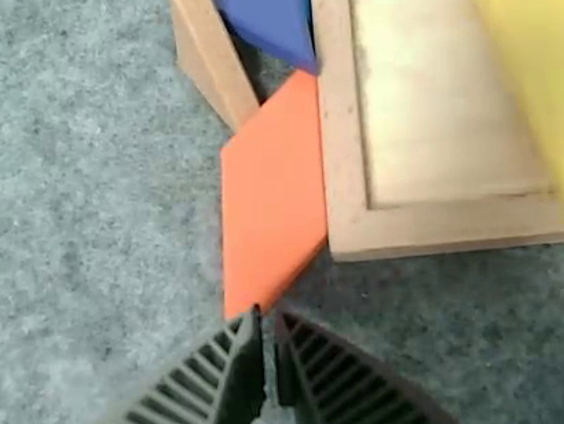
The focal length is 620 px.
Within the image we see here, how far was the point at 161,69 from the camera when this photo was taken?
0.540 feet

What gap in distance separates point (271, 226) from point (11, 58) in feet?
0.287

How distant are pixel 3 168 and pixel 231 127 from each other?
60mm

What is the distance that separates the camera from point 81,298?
0.151 metres

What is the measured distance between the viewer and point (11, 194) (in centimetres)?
16.1

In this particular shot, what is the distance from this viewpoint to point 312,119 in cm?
14.7

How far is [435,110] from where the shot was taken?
0.149 m

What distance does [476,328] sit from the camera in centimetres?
13.3

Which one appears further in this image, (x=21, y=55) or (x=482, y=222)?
(x=21, y=55)

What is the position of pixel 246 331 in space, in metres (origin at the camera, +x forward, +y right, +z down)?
(0.115, -0.006, 0.022)

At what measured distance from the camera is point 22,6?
0.176 metres

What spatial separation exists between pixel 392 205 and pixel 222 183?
0.131 feet

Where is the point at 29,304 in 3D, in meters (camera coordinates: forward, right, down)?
(0.152, -0.060, 0.022)

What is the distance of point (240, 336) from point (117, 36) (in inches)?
3.77

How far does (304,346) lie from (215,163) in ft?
0.199

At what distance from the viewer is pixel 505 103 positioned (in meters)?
0.148

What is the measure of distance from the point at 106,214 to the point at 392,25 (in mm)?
85

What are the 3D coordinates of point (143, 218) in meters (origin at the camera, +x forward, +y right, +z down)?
(0.154, -0.033, 0.002)

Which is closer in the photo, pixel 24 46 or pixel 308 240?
pixel 308 240

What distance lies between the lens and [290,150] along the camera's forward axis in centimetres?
14.6
